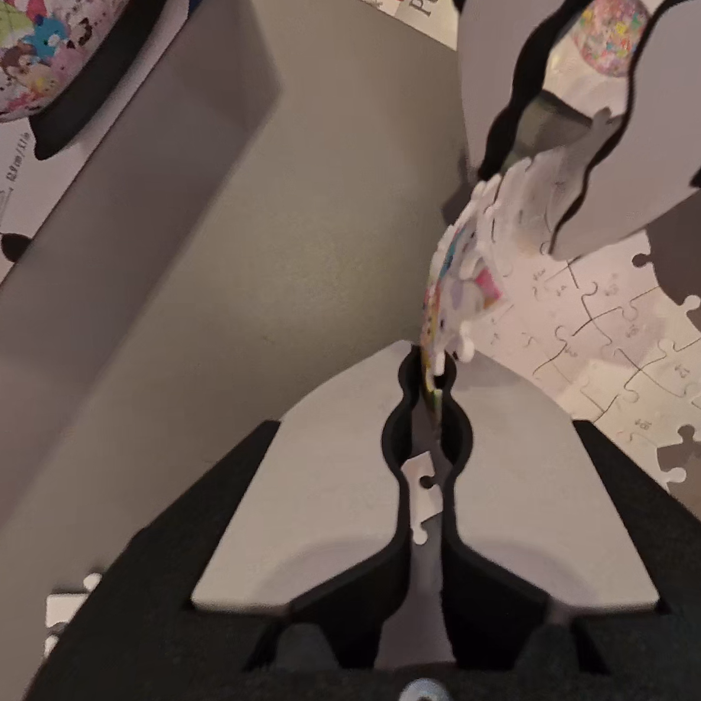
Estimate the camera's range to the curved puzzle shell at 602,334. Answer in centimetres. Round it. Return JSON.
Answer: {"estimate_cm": 18}
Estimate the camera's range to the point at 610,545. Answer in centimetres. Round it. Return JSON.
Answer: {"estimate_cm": 6}
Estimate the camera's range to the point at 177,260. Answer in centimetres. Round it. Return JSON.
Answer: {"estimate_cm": 20}
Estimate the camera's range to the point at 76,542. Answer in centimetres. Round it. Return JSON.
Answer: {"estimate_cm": 18}
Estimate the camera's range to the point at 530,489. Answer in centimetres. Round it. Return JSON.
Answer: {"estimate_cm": 7}
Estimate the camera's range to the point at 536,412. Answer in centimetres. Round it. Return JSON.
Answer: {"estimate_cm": 9}
